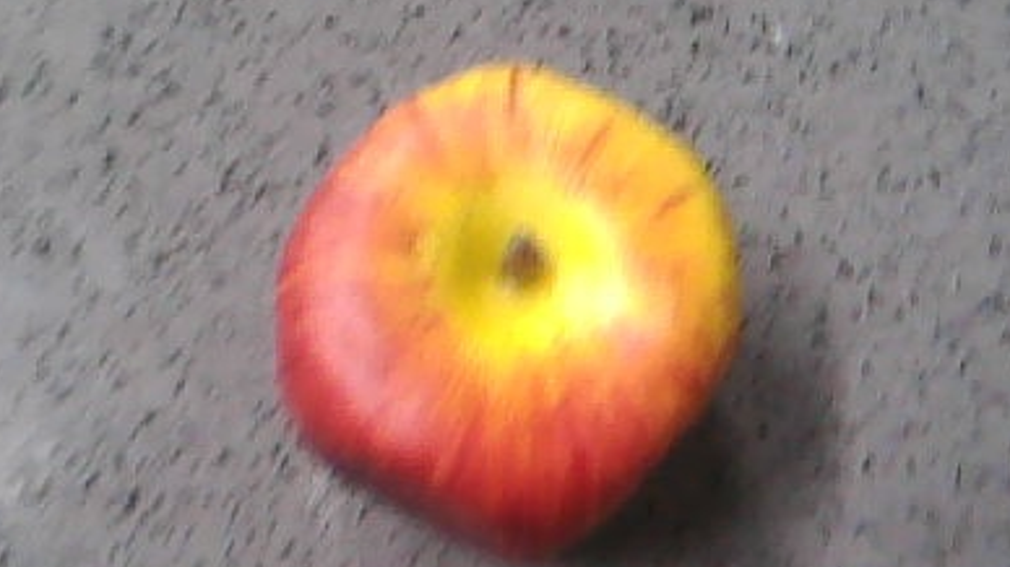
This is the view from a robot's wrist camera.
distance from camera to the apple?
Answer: Approx. 17.1 cm.
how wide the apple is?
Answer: Approx. 6.1 cm.
